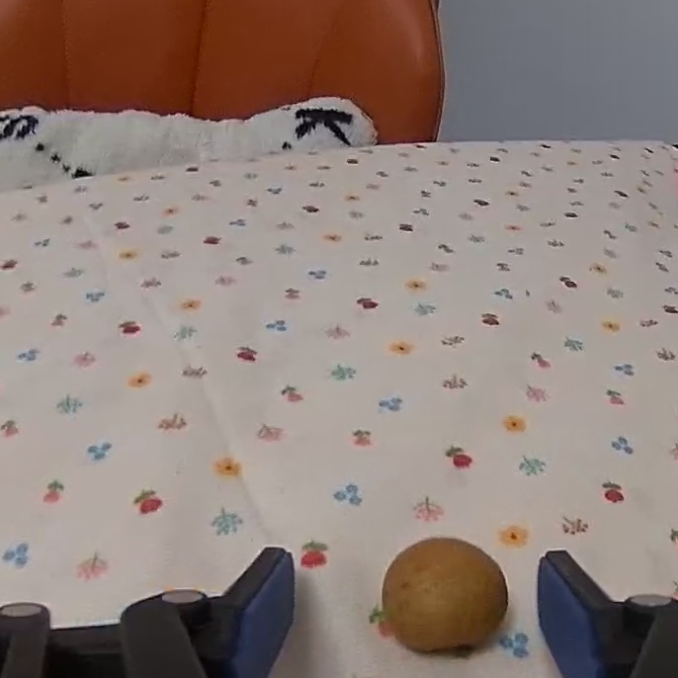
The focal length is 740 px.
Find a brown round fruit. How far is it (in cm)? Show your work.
Pixel: (443, 595)
Edges: (381, 595), (508, 595)
Size in the image = 508 - 381 = 127 px
True size ≈ 2.8 cm
Depth = focal length * true size / size in the image = 740 * 2.8 / 127 = 16.3 cm
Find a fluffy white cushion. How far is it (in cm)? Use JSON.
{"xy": [111, 142], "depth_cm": 55.1}
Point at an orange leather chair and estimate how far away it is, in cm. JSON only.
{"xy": [194, 20], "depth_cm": 61.9}
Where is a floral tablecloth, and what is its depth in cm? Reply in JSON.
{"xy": [228, 346], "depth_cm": 24.0}
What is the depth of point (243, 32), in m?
0.618
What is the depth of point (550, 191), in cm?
39.4
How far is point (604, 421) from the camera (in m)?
0.234
